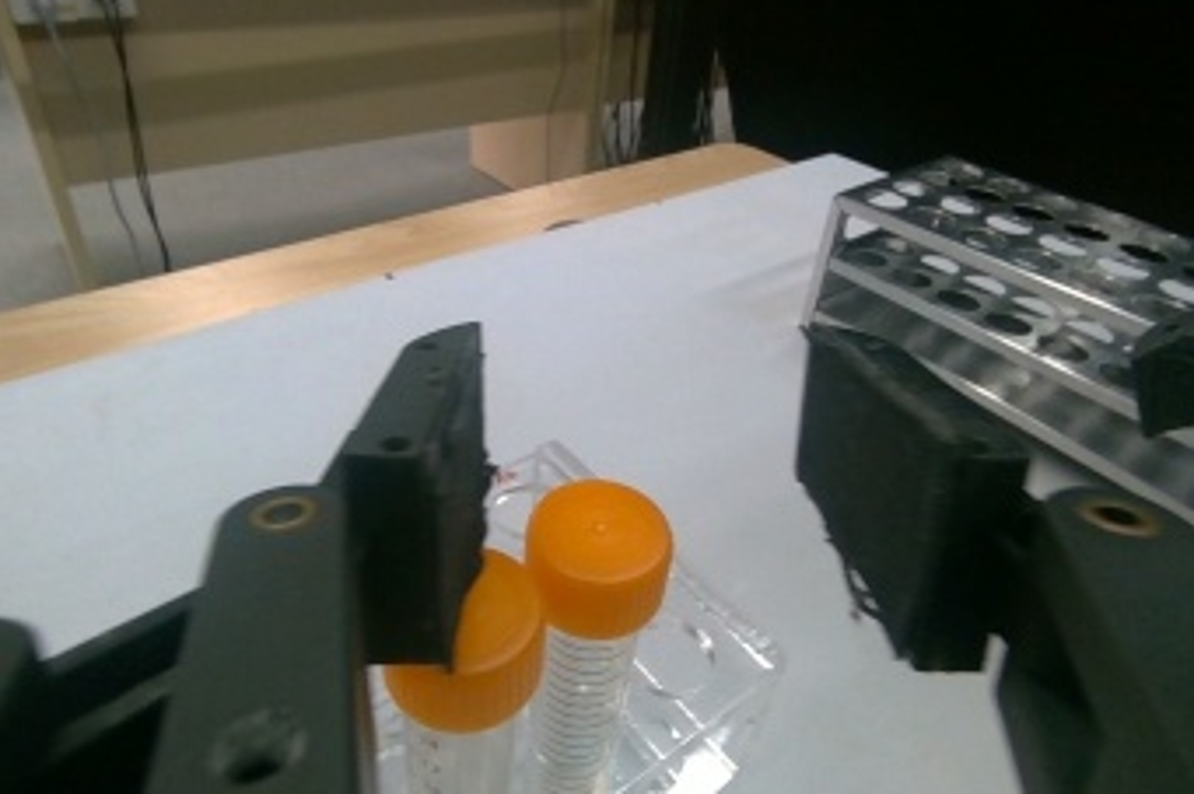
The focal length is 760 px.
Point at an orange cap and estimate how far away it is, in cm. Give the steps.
Position in the image: (600, 550)
Edges: (598, 480), (598, 638)
Apparent size = 638 − 480 = 158 px
True size ≈ 2.2 cm
Depth = focal length × true size / apparent size = 760 × 2.2 / 158 = 10.6 cm
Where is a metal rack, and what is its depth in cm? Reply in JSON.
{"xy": [1017, 281], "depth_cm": 29.3}
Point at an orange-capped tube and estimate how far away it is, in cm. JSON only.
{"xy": [460, 704], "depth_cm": 7.8}
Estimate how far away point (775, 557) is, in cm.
26.0
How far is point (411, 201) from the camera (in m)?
2.127
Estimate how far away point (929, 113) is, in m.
1.143
